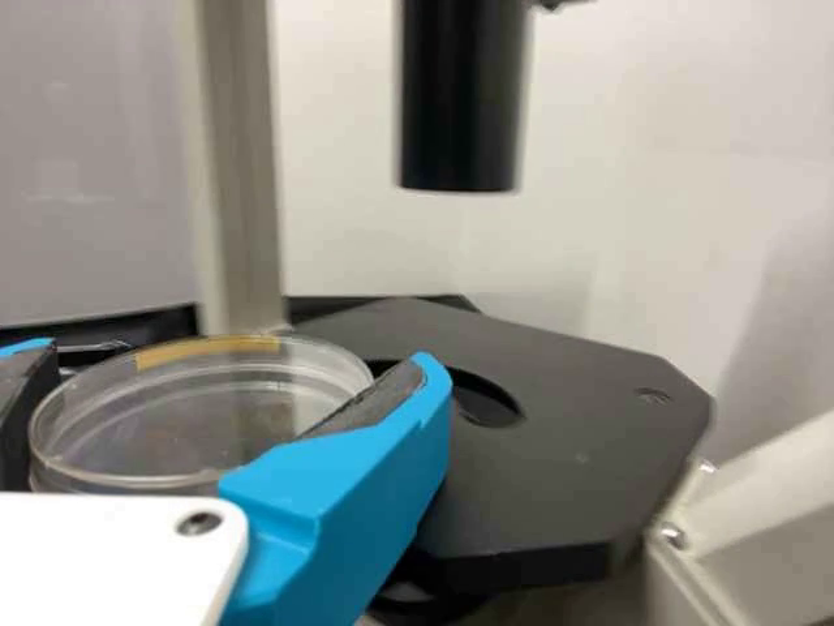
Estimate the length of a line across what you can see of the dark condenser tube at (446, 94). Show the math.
Physical size ≈ 3.9 cm
Endpoints: (402, 94), (522, 96)
Apparent size = √((522 − 402)² + (96 − 94)²) = 120 px
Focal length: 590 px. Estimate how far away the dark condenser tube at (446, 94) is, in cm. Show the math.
Depth = focal length × physical size ÷ apparent size = 590 × 3.9 ÷ 120 = 19.2 cm
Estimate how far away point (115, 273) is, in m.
0.400
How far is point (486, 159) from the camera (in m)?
0.193
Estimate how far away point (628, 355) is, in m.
0.271
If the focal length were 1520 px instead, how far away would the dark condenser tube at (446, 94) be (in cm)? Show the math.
Depth = focal length × physical size ÷ apparent size = 1520 × 3.9 ÷ 120 = 49.4 cm
